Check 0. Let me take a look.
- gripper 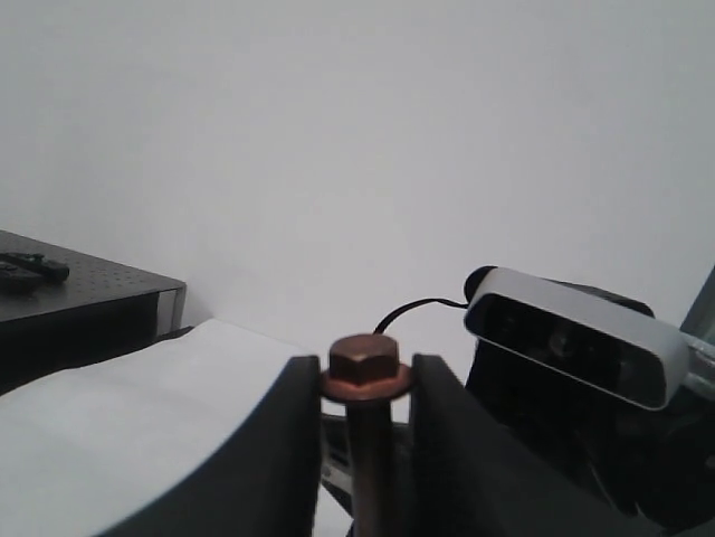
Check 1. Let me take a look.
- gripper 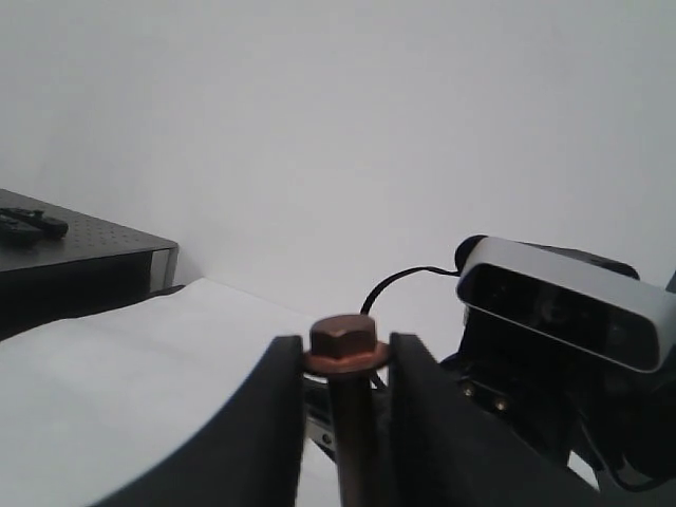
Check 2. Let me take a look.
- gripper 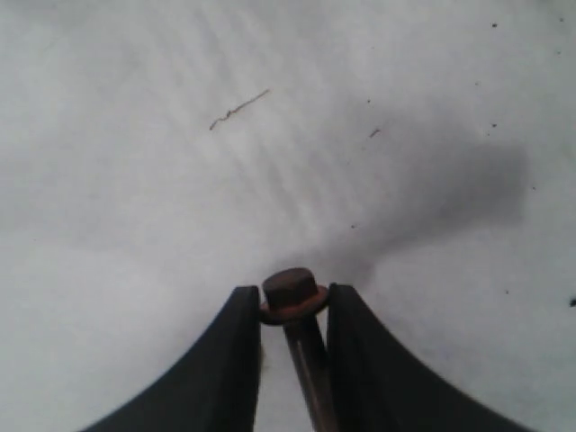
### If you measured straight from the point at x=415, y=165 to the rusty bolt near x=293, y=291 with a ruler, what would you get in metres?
0.06

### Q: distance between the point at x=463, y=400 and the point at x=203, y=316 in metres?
0.10

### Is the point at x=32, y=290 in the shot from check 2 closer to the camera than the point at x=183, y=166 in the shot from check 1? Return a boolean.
True

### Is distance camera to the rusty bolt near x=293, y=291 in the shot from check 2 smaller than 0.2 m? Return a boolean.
True

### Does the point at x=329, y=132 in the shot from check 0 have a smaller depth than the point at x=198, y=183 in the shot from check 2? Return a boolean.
False

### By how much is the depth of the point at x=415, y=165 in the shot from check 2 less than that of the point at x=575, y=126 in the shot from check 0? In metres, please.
0.58

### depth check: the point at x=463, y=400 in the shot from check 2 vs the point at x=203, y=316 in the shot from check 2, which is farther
point at x=203, y=316 in the shot from check 2

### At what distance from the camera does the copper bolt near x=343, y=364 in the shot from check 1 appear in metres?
0.11

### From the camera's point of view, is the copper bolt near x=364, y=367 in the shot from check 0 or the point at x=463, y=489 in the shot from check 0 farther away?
copper bolt near x=364, y=367 in the shot from check 0

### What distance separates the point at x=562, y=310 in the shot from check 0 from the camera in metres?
0.19

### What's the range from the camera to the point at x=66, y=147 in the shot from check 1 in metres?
0.95

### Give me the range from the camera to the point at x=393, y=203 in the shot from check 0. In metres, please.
0.80

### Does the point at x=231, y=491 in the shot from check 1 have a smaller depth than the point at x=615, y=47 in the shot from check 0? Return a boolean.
True

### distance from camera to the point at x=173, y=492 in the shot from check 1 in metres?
0.06

